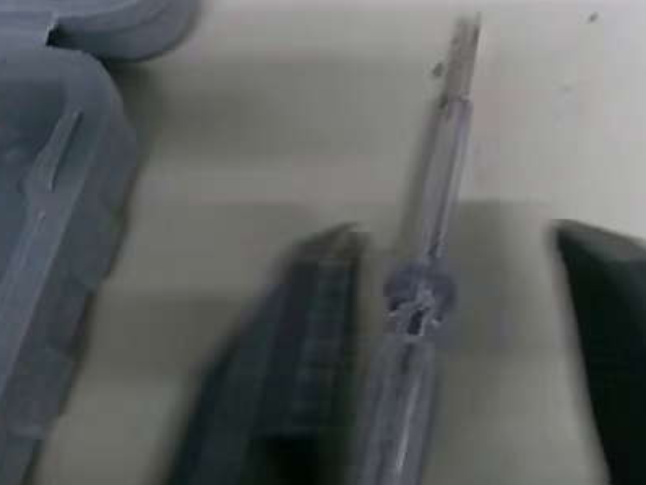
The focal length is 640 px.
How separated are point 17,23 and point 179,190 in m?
0.045

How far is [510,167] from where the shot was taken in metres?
0.126

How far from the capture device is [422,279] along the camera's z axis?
0.349 ft

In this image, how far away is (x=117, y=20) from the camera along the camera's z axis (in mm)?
133

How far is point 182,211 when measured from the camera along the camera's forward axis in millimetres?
131

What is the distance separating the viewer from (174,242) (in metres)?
0.128

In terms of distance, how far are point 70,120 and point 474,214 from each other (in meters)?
0.078

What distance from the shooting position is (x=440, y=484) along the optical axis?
10.3 cm

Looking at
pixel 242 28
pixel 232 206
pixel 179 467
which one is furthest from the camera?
pixel 242 28

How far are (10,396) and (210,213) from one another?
4.7 cm

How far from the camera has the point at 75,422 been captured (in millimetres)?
116

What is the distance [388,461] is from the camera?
0.098 m

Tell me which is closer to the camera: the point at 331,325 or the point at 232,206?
the point at 331,325

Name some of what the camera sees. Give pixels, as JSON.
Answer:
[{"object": "thin clear screwdriver", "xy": [413, 305]}]

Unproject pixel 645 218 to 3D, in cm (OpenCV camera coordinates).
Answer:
(6.3, -0.5, 11.7)

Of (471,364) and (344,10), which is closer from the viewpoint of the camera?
(471,364)

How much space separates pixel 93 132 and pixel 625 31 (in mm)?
115

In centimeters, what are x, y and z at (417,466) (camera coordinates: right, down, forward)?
(1.5, 3.6, 10.4)
